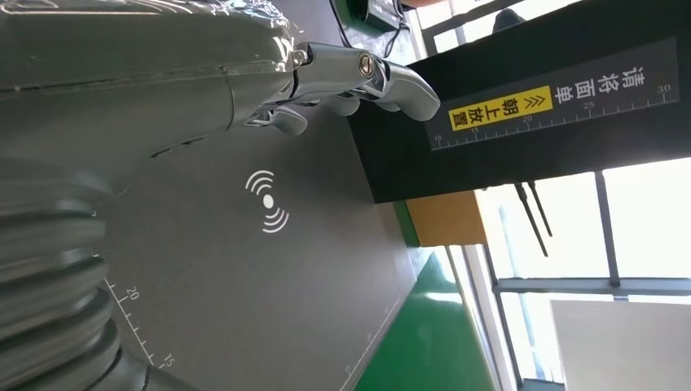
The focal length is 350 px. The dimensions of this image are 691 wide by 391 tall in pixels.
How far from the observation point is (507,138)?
13.89 inches

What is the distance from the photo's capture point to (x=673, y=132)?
11.26 inches

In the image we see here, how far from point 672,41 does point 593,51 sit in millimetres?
49

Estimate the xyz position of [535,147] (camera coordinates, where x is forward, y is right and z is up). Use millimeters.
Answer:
(343, 187, 45)

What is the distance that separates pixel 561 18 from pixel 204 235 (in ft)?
1.12

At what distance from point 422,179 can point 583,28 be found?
8.19 inches

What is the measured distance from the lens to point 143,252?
0.21 meters

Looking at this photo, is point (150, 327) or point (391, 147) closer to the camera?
point (150, 327)

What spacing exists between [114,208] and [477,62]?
329mm

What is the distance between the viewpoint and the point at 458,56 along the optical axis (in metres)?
0.35

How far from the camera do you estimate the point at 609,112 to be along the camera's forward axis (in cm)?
30.3

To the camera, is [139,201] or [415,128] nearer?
[139,201]

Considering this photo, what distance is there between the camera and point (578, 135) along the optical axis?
320 millimetres

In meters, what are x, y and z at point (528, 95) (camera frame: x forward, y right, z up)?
(0.330, 0.173, 0.092)

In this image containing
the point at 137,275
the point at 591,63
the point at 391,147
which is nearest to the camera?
the point at 137,275

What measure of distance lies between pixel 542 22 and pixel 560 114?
0.272ft

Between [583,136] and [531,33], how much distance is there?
10.4 cm

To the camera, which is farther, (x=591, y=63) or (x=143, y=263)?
(x=591, y=63)

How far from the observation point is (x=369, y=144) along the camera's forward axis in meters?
0.44

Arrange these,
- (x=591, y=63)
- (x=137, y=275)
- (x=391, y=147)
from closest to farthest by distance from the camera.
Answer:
(x=137, y=275) → (x=591, y=63) → (x=391, y=147)

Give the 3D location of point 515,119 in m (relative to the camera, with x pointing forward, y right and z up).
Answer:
(0.343, 0.166, 0.072)

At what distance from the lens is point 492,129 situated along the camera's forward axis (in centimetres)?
35.7

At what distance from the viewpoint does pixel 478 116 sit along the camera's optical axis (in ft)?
1.18
